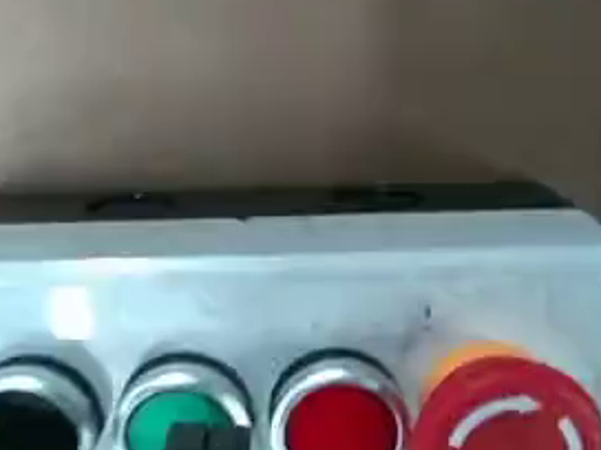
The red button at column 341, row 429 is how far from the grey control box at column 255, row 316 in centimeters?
Around 2.9 centimetres
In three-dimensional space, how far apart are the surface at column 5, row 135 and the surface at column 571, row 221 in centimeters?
Around 15.3 centimetres
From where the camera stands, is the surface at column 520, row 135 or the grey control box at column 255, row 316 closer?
The grey control box at column 255, row 316
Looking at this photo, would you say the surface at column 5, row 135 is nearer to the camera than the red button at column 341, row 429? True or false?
False
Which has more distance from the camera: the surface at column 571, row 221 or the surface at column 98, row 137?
The surface at column 98, row 137
